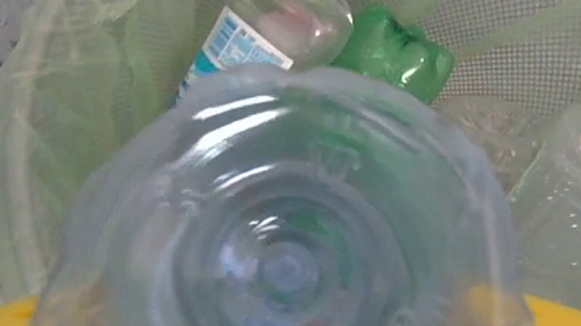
If the image were spun a whole turn in its own plane, would the green bottle at pixel (x=390, y=53) lie to the right or left of the blue-capped bottle at pixel (x=283, y=18)?
right

In the camera image, is it false that the green bottle at pixel (x=390, y=53) isn't on the blue-capped bottle at pixel (x=283, y=18)'s left?
no

